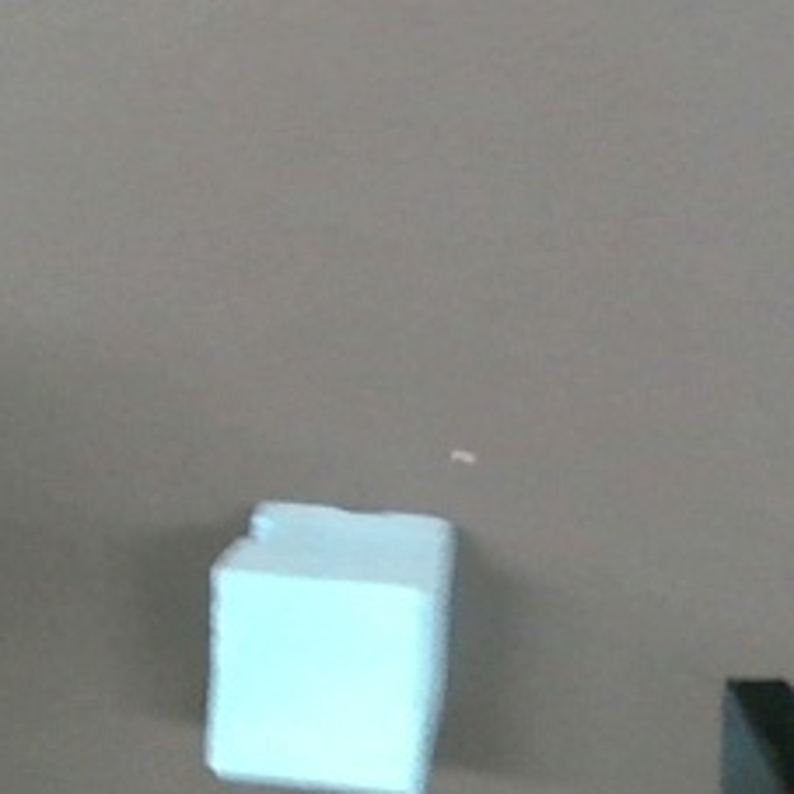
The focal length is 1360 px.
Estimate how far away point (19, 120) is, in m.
0.41
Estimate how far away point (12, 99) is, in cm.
41.2
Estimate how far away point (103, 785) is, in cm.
43.8
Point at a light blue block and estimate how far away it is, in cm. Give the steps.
Location: (327, 680)
Edges: (313, 783), (339, 512)
Span in the image = sqrt((339 - 313)^2 + (783 - 512)^2) = 272 px
True span: about 7.9 cm
Depth = focal length * true span / span in the image = 1360 * 7.9 / 272 = 39.5 cm
